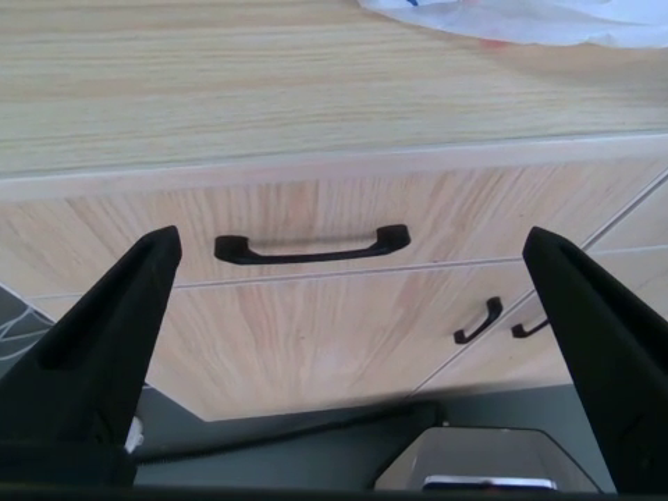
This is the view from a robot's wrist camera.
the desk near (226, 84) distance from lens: 25.2 centimeters.
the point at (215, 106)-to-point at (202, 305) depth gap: 14.4 centimeters.
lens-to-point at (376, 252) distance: 30.2 centimeters.
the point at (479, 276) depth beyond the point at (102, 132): 17.0 centimeters.
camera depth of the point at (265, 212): 27.0 centimeters.
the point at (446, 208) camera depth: 29.2 centimeters.
